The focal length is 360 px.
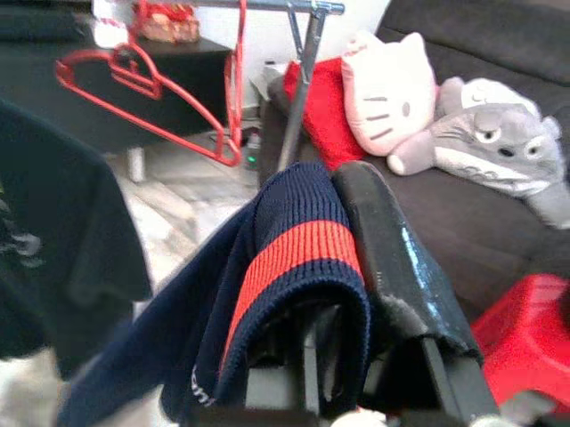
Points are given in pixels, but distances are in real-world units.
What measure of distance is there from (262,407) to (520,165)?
1.013m

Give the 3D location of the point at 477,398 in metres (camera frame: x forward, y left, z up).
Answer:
(0.070, -0.037, -0.037)

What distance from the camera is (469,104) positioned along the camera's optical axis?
36.81 inches

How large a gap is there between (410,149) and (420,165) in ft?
0.181

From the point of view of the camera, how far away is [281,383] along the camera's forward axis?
0.067m

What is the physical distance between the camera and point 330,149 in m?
0.966

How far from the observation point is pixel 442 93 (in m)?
1.004

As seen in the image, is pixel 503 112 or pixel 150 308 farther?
pixel 503 112

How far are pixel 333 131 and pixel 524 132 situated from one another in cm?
45.8

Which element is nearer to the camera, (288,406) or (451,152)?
(288,406)

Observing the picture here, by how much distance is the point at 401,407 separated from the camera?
7.5 cm

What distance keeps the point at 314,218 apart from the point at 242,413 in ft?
0.108

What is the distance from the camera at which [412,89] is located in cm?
94.4

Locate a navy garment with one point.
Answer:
(266, 293)

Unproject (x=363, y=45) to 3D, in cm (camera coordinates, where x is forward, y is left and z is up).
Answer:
(89.5, -19.3, 40.4)

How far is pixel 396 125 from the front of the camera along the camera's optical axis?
0.954 metres

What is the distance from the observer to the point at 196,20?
112.4 centimetres

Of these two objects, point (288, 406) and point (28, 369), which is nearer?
point (288, 406)
